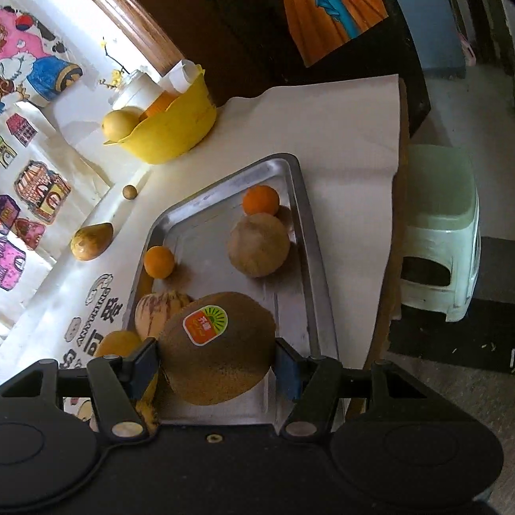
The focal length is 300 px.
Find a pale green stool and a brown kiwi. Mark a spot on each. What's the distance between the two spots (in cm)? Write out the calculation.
Pale green stool: pixel (443, 234), depth ≈ 43.1 cm
Brown kiwi: pixel (218, 347), depth ≈ 11.7 cm
Difference across the image ≈ 43.8 cm
Depth difference = 43.1 − 11.7 = 31.4 cm
Distance = √(difference across the image² + depth difference²) = √(43.8² + 31.4²) = 53.9 cm
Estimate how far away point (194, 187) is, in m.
0.386
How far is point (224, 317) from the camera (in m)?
0.122
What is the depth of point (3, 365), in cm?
40.2
